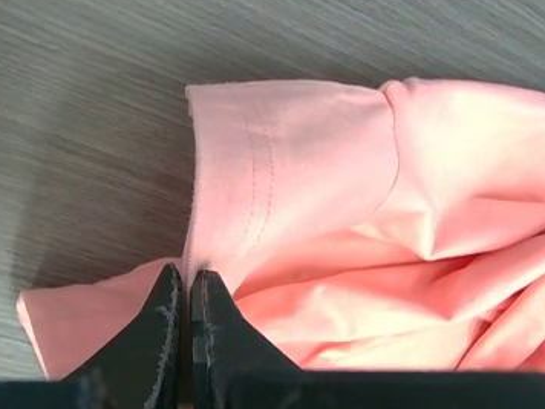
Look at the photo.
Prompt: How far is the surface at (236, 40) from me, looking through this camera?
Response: 305 millimeters

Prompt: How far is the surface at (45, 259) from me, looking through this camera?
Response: 281 millimeters

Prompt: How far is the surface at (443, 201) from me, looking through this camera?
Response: 344 millimeters

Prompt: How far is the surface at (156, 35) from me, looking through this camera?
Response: 287 millimeters

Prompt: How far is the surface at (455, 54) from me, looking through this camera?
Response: 364 millimeters

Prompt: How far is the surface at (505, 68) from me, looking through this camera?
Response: 381 millimeters

